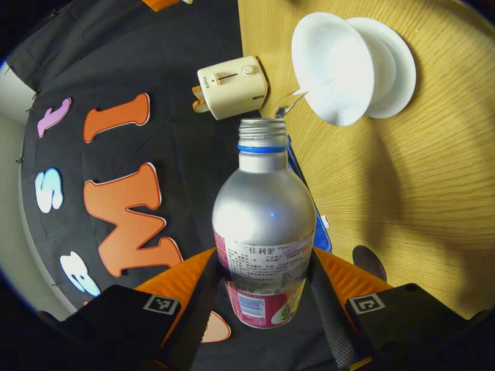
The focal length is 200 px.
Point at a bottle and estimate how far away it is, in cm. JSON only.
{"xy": [263, 207], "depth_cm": 9.1}
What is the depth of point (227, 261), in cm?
10.2
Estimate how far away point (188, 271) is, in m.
0.10
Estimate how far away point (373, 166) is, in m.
0.18
